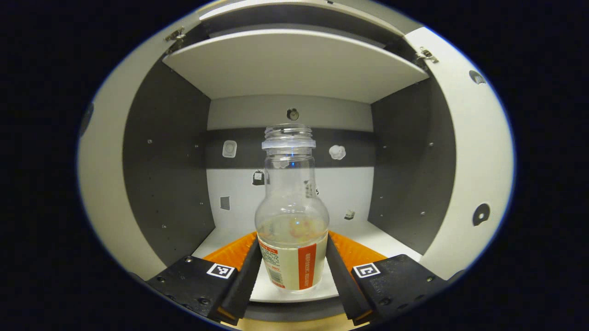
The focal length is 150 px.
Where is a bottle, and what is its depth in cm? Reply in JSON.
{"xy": [291, 213], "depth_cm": 9.5}
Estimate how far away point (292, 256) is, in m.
0.090
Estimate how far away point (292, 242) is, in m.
0.089
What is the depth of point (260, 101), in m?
0.349
